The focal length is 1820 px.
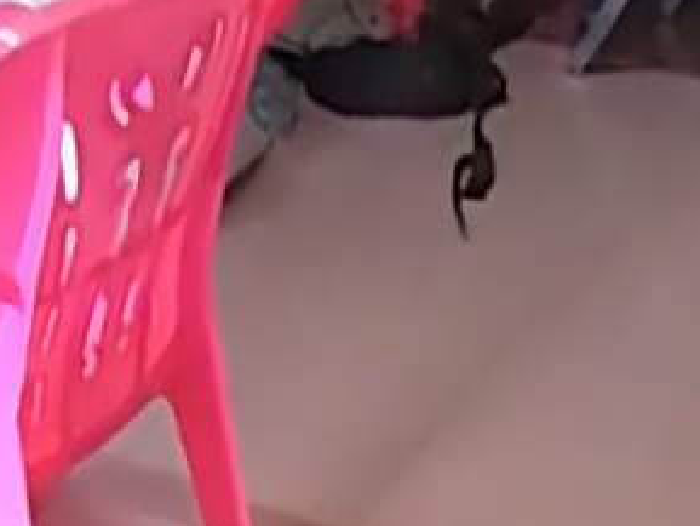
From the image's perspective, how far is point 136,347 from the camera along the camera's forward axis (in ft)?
4.082

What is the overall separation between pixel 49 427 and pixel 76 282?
13.1 centimetres

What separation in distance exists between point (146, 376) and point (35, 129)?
0.268 metres

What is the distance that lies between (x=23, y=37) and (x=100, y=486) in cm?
65.2

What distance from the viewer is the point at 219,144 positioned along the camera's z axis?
122.9 centimetres

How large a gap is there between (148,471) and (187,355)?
334mm

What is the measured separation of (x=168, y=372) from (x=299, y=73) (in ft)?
3.523

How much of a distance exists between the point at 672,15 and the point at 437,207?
17.38 inches

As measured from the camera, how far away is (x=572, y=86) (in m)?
1.946

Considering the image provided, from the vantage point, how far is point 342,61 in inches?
86.02

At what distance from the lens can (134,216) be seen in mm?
1175

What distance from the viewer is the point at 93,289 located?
112.1 cm

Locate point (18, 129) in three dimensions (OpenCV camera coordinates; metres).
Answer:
(-0.188, -0.075, 1.041)

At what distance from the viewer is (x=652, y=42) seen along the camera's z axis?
2.285m

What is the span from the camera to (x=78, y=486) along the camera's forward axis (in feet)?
5.206

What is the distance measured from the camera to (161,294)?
4.071ft

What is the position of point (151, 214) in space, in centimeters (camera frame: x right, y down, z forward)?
(-12.9, -3.1, 118.7)

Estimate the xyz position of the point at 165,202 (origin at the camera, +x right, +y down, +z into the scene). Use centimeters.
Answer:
(-12.0, -3.9, 119.5)
